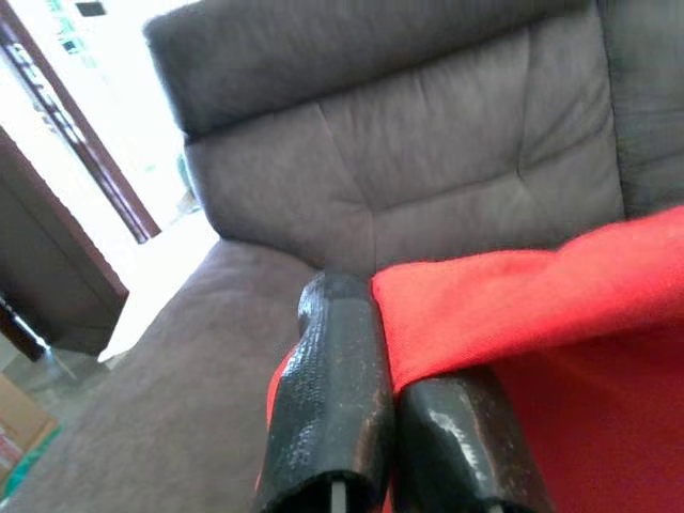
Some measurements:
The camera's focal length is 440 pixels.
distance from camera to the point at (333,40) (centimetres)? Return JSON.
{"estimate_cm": 60.5}

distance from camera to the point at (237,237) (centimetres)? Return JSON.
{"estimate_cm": 74.5}

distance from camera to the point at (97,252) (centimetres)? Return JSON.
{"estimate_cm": 120.3}

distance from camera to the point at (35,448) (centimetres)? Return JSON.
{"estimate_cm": 100.1}

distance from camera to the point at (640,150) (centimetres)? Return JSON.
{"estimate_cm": 60.2}

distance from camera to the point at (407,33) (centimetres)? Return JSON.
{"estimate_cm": 59.5}

